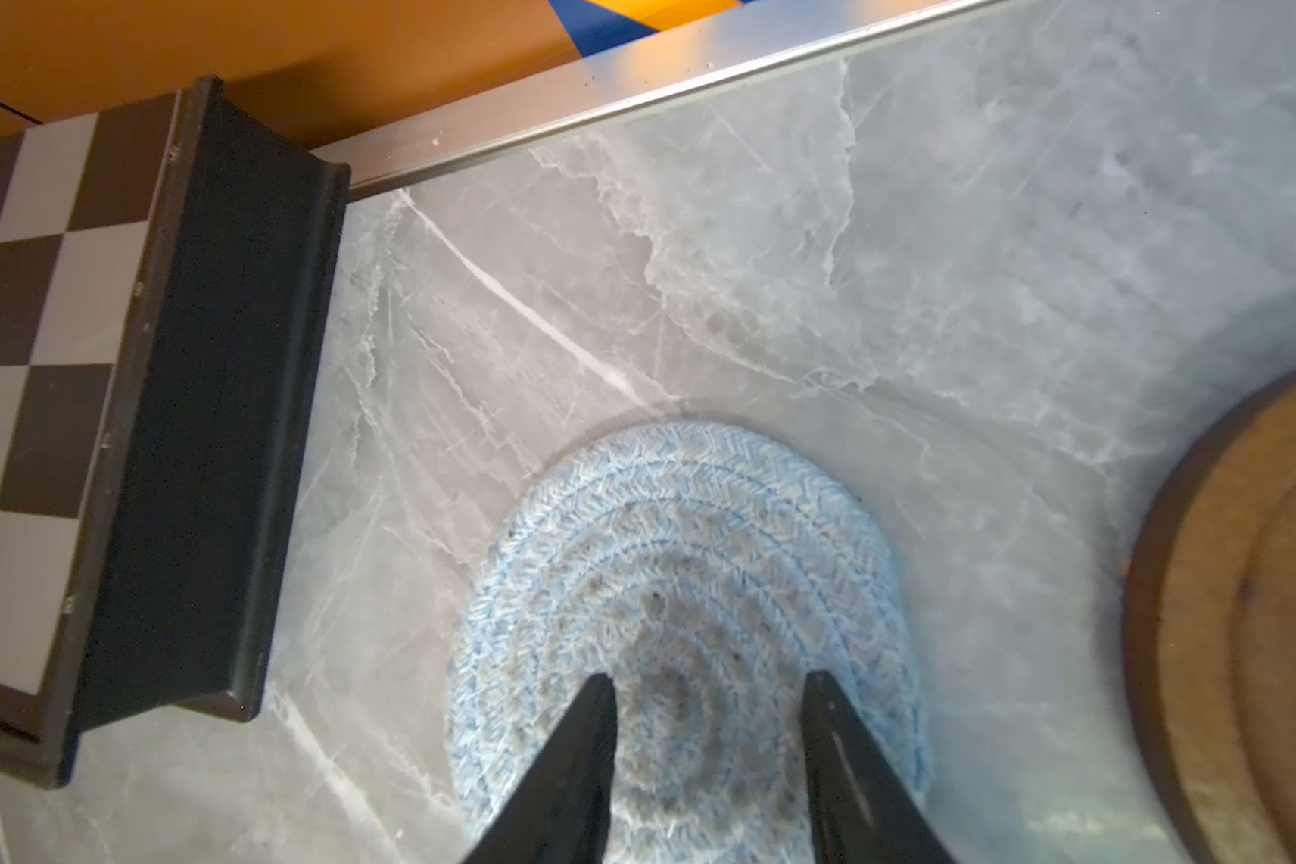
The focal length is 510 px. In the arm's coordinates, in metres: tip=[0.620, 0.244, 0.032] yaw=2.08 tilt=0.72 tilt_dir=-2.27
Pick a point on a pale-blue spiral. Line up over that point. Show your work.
Pale-blue spiral: pixel (680, 597)
Going straight down, the gripper lands at: (725, 687)
Offset right in the picture: about -0.010 m
Offset up in the picture: about 0.016 m
Picture right, in the arm's axes = (cos(yaw), sin(yaw)) = (cos(2.08), sin(2.08)) = (-0.487, 0.873)
Picture up, in the arm's axes = (-sin(yaw), cos(yaw)) = (-0.873, -0.487)
Move = offset right * picture right + offset up * picture up = -0.010 * (-0.487, 0.873) + 0.016 * (-0.873, -0.487) = (-0.009, -0.017) m
New position = tip + move = (0.620, 0.244) + (-0.009, -0.017) = (0.611, 0.227) m
Distance to move = sqrt((-0.009)^2 + (-0.017)^2) = 0.019 m
Lined up to begin with (within 0.02 m)? 0.019 < 0.02, so yes
